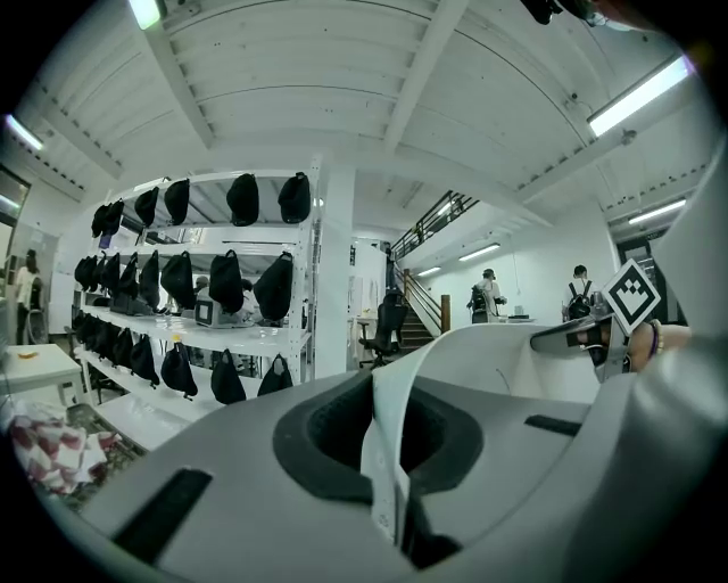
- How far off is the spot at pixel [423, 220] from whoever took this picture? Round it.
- about 16 feet
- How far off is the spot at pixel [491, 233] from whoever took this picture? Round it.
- about 10 feet
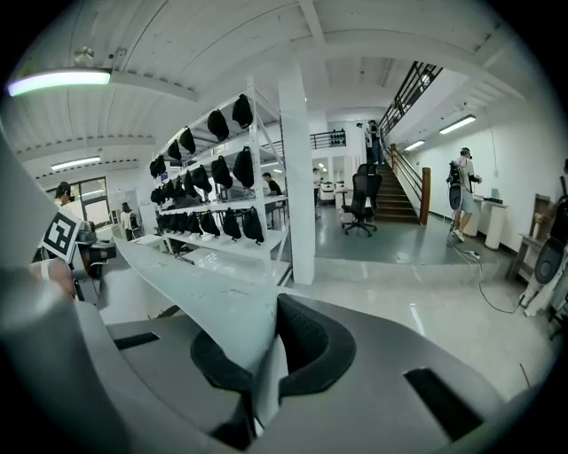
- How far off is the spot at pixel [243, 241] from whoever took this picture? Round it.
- about 4 feet
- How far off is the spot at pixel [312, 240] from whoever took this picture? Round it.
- about 5 feet
